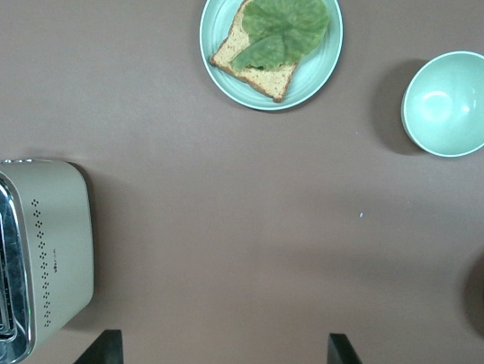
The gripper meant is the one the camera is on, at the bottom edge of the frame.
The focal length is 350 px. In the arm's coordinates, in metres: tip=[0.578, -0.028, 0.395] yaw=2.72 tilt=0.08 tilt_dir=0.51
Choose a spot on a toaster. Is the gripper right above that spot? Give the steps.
Toaster: at (23, 213)
Spot straight below the gripper: (253, 221)
Gap right in the picture ≈ -0.258 m
Gap up in the picture ≈ 0.038 m
Picture right, in the arm's axes = (cos(yaw), sin(yaw)) = (cos(2.72), sin(2.72)) = (-0.912, 0.409)
Picture up, in the arm's axes = (-sin(yaw), cos(yaw)) = (-0.409, -0.912)
Move = gap right · picture right + gap up · picture up = -0.258 · (-0.912, 0.409) + 0.038 · (-0.409, -0.912) = (0.220, -0.140) m
Target = tip + move = (0.578, -0.028) + (0.220, -0.140) = (0.798, -0.168) m
Distance to move = √(0.220² + (-0.140)²) = 0.261 m
Lined up (within 0.02 m)? 0.261 ≥ 0.02, so no
